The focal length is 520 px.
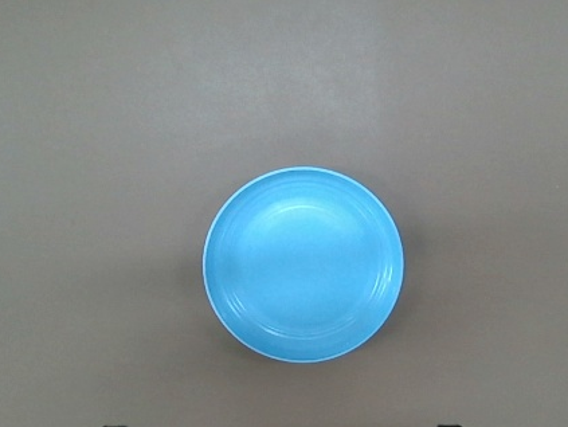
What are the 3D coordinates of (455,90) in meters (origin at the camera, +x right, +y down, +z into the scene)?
(0.172, -0.122, 0.515)

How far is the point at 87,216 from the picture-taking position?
53.5cm

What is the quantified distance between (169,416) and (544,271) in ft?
1.413

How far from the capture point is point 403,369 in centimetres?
54.8

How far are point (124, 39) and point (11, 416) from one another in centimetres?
41.0

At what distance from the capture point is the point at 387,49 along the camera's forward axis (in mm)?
512

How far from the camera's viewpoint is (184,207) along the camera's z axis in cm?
53.2

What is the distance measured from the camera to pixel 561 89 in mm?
514

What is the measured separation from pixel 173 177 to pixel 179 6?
0.536ft

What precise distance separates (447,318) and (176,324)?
0.941 ft

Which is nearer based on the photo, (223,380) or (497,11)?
(497,11)

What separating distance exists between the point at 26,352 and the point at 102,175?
0.205 meters

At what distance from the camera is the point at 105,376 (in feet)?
1.815

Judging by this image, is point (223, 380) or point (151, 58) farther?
point (223, 380)

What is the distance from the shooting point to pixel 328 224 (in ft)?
1.720

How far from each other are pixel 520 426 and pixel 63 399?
1.642ft

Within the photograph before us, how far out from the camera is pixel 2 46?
1.701 feet

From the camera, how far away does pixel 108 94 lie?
1.711 feet

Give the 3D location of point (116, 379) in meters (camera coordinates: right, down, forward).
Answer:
(-0.178, 0.176, 0.553)

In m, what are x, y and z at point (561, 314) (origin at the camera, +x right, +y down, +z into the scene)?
(0.301, 0.110, 0.539)

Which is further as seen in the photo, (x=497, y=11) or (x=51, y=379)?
(x=51, y=379)
